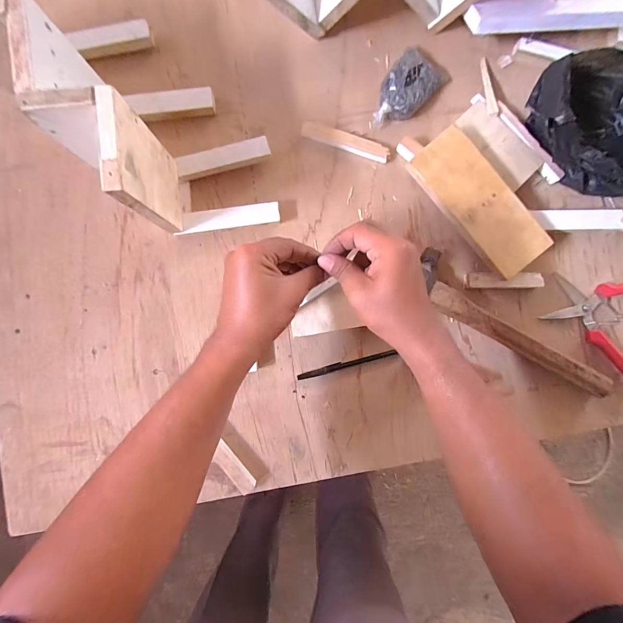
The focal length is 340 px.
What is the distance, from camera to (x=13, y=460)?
422 mm

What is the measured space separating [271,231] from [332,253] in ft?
0.519

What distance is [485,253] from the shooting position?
1.445ft

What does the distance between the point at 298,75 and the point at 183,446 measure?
49.5 cm

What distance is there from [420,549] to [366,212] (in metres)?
1.197

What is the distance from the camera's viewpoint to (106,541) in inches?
8.82

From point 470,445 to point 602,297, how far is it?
349 millimetres

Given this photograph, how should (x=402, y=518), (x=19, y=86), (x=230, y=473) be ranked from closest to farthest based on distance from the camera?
(x=19, y=86) → (x=230, y=473) → (x=402, y=518)

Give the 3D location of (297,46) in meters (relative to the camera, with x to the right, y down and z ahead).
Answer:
(-0.020, -0.374, 0.475)

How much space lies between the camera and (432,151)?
1.436 feet

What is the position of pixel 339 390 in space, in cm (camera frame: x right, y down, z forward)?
(3.8, 10.6, 45.5)

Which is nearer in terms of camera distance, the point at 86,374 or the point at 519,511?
the point at 519,511

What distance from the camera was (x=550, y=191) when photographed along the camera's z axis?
0.481 metres

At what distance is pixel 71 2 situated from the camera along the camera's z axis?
1.474 feet

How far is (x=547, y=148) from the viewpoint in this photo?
44.8cm

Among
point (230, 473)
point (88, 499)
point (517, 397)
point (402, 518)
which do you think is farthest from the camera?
point (402, 518)

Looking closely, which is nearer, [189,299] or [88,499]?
[88,499]

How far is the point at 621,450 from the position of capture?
45.74 inches

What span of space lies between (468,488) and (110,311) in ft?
1.494

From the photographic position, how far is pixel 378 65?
1.570 ft

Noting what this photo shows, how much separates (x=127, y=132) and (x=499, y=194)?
0.429 metres

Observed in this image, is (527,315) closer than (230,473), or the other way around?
(230,473)

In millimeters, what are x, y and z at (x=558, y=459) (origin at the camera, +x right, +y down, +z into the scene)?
(867, 519, 1183)
